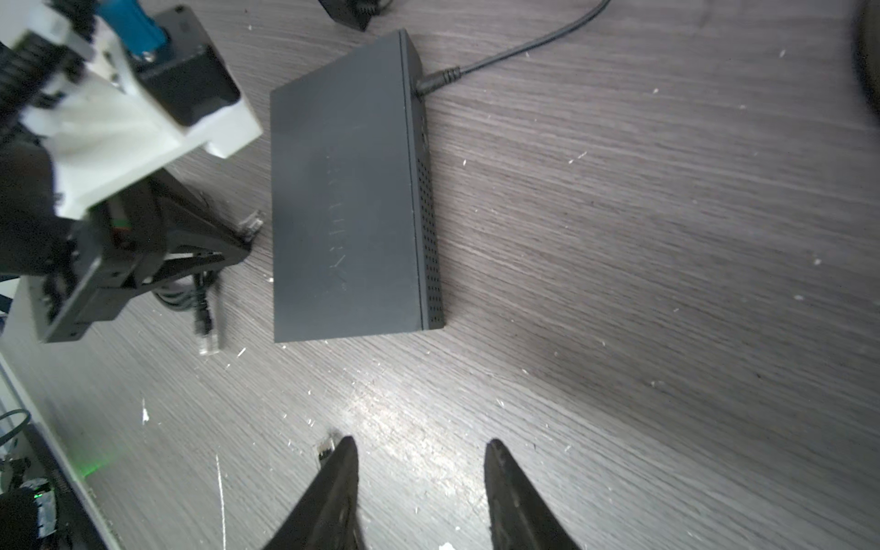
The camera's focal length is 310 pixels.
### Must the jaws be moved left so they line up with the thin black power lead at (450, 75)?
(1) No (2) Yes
1

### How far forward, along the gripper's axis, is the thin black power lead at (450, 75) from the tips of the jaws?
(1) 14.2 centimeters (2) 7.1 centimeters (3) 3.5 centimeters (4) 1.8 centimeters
1

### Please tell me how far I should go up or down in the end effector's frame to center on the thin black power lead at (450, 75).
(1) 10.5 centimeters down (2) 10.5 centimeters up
2

